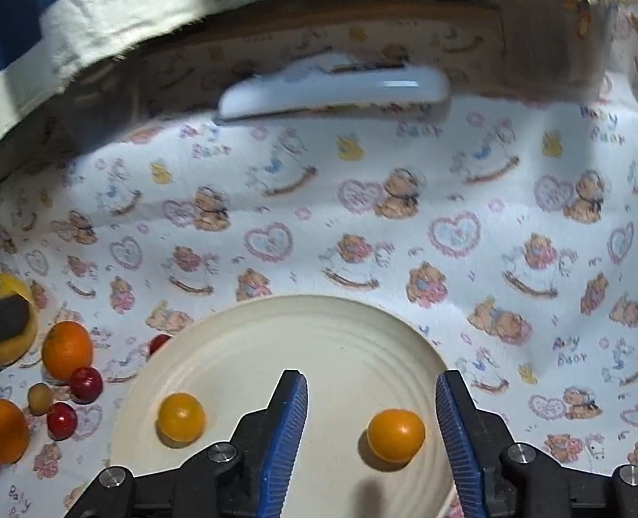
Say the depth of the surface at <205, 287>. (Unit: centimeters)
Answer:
30.4 centimeters
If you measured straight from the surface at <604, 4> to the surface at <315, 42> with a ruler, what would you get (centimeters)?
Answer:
23.9 centimeters
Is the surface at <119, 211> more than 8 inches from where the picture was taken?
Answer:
yes
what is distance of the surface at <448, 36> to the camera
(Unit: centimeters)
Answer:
28.0 centimeters
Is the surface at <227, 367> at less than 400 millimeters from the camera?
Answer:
yes
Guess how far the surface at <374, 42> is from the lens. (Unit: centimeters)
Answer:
29.4 centimeters
